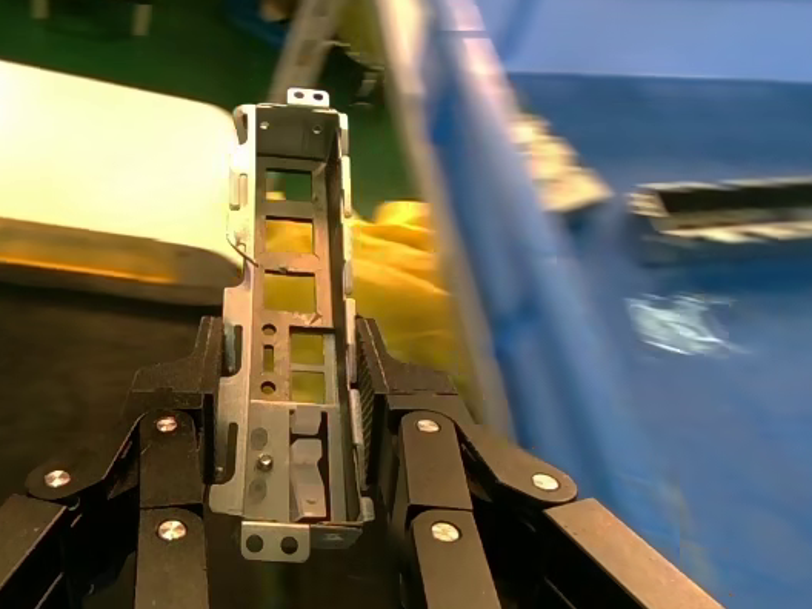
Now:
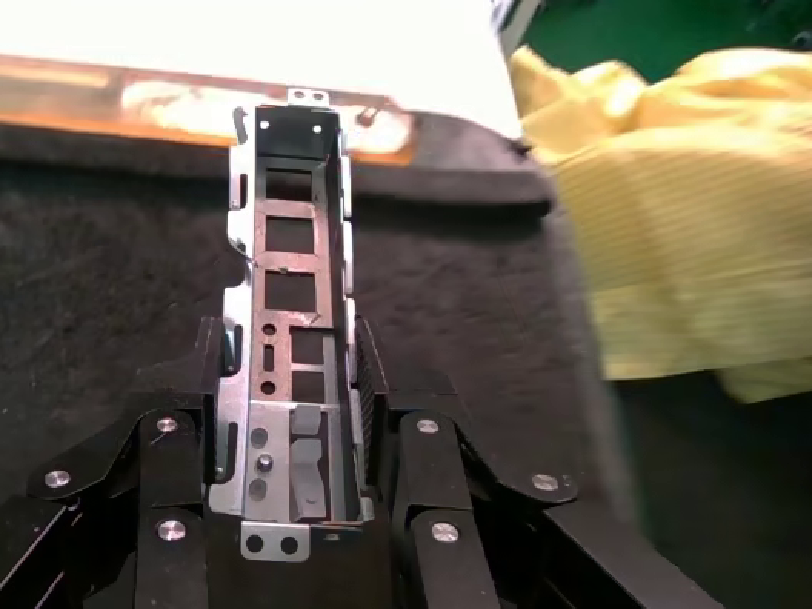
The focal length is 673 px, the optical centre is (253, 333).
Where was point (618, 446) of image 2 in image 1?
hidden
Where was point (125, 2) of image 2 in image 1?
[6, 163]
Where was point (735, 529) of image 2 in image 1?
hidden
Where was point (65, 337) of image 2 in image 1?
out of view
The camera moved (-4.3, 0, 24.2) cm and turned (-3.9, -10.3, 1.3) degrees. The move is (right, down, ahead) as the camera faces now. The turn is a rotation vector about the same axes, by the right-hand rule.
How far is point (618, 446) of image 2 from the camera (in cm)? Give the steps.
In image 1: hidden, so can't triangulate
Depth by eye ≈ 26.3 cm
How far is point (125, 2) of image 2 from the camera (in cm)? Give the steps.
In image 1: (6, 163)
Lens distortion: small
With the camera's turn undone = (6, 163) rotated by (3.9, 10.3, -1.3) degrees = (129, 127)
Parallax in y = 127 - 2 = 125 px
Pixels from centre = 127 - 333 = -206 px
Depth = (focal length × move down - pixels from centre × move ahead) / parallax = (673 × 0 - (-206) × 24.2) / 125 = (0 - (-4985.2)) / 125 = 4985.2 / 125 = 39.9 cm
